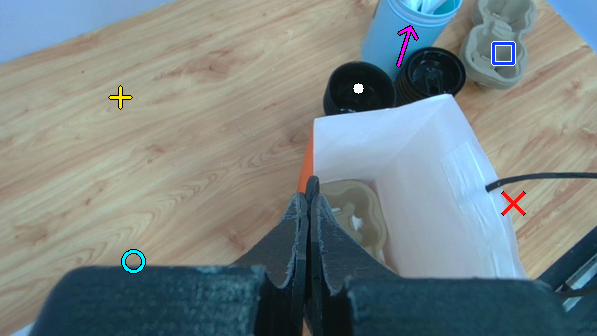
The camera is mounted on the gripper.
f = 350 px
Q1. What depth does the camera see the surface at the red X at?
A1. About 55.3 cm.

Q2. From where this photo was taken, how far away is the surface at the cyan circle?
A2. About 47.5 cm.

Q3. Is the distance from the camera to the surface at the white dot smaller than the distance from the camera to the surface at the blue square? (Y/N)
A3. Y.

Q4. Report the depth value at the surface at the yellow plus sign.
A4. About 54.7 cm.

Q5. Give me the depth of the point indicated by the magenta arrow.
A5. About 48.8 cm.

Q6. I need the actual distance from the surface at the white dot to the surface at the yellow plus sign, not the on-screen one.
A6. About 36.3 cm.

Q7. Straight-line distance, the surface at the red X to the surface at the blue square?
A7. About 26.3 cm.

